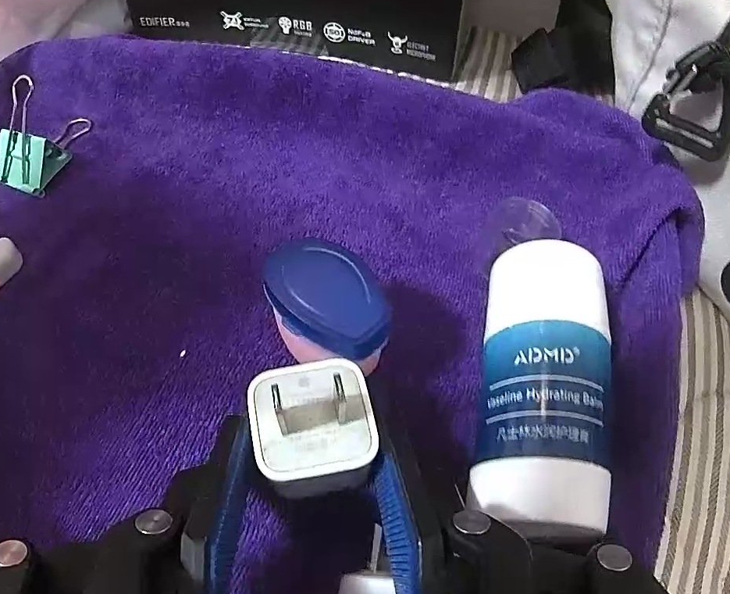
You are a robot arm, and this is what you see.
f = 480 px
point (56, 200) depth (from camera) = 17.5 cm
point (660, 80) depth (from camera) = 13.1 cm
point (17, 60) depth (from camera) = 19.7 cm
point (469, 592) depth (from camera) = 6.5 cm
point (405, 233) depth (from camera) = 16.8 cm
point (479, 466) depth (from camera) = 10.4 cm
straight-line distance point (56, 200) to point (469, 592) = 20.7 cm
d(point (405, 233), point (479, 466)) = 8.9 cm
